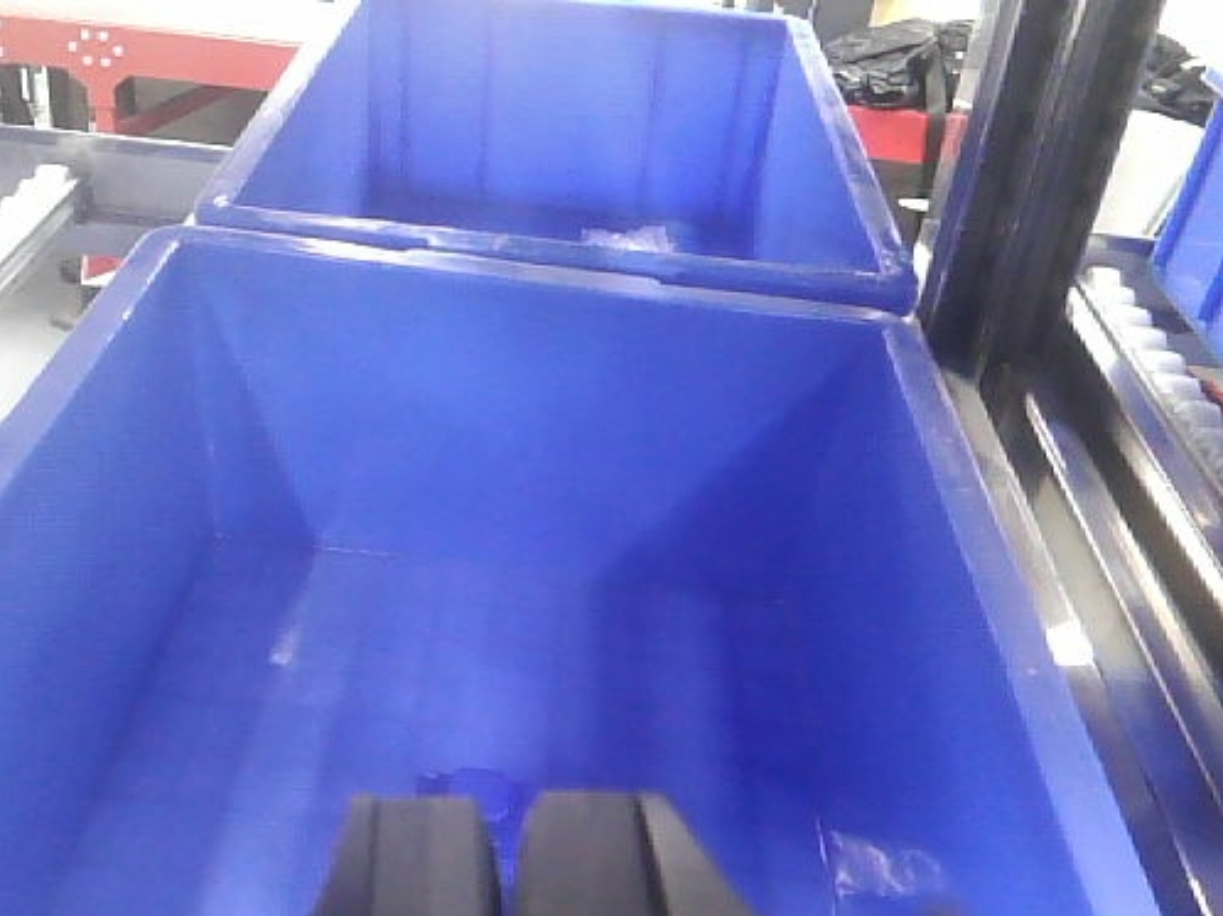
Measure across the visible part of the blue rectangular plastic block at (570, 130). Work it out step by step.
Actual size ≈ 35.5 cm
Edges: (274, 93), (871, 168)
Size in pixels = √((871 − 274)² + (168 − 93)²) = 602 px
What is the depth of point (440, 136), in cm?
102.3
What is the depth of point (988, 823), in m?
0.369
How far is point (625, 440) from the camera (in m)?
0.599
